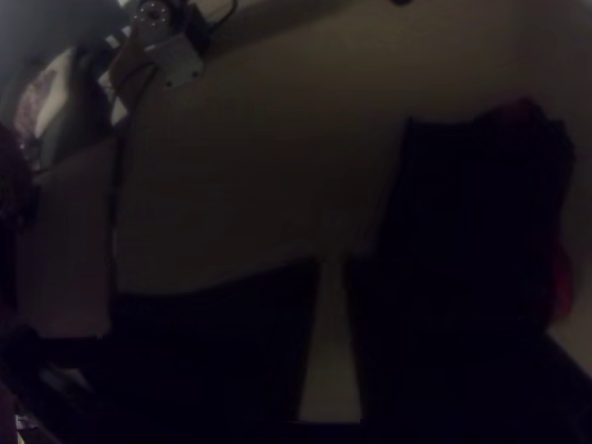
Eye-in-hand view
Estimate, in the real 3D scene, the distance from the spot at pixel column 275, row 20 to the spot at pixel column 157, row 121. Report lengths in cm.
It comes to 18.9 centimetres.
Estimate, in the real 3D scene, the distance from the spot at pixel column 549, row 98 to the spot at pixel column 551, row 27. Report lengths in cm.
It comes to 15.9 centimetres.
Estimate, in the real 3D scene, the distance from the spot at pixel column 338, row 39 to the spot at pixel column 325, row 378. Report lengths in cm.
It comes to 32.4 centimetres.
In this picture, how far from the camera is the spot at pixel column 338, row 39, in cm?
The spot at pixel column 338, row 39 sits about 25.6 centimetres away.
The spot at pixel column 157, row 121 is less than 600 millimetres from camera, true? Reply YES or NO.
YES
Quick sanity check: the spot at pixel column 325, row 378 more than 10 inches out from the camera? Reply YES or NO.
NO
